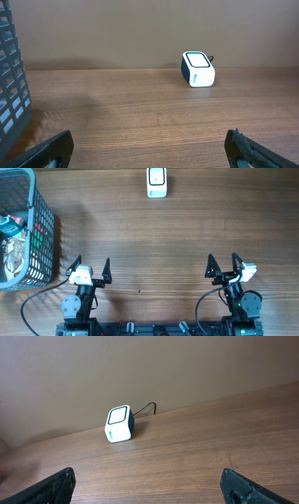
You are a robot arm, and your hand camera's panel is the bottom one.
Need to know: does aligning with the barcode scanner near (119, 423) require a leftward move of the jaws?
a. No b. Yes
b. Yes
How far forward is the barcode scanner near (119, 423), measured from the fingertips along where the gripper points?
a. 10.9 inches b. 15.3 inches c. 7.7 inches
b. 15.3 inches
